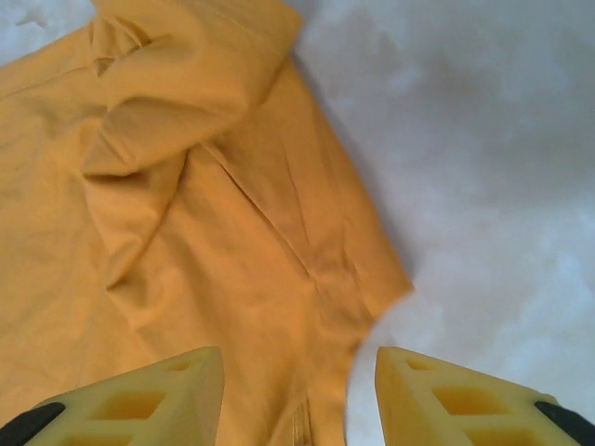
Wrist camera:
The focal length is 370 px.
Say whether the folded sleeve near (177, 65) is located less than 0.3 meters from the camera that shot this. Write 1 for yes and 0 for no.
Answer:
1
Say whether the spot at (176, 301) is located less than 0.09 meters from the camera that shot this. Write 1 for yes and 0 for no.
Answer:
0
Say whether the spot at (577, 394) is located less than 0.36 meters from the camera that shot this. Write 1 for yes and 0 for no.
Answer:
1
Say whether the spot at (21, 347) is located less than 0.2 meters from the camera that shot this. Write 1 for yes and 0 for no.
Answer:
0
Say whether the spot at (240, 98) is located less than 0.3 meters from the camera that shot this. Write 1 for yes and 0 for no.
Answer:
1
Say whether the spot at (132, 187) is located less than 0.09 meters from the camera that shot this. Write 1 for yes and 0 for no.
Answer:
0
